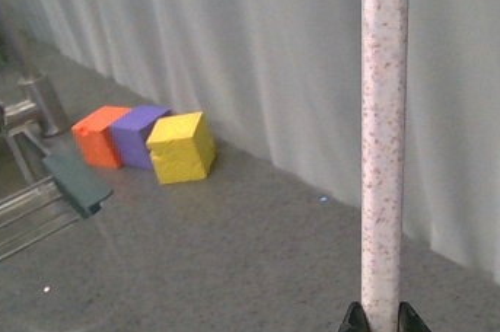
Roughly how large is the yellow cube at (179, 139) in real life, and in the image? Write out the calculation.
True span ≈ 8.3 cm
Endpoints: (173, 115), (189, 179)
Apparent span = √((189 - 173)² + (179 - 115)²) = 66 px
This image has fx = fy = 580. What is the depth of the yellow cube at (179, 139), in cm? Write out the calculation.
Depth = focal length · true span / apparent span = 580 · 8.3 / 66 = 72.9 cm
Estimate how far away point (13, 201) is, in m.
0.765
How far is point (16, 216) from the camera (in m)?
0.730
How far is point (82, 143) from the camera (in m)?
0.771
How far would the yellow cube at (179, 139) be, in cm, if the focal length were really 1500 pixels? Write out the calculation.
Depth = focal length · true span / apparent span = 1500 · 8.3 / 66 = 188.6 cm
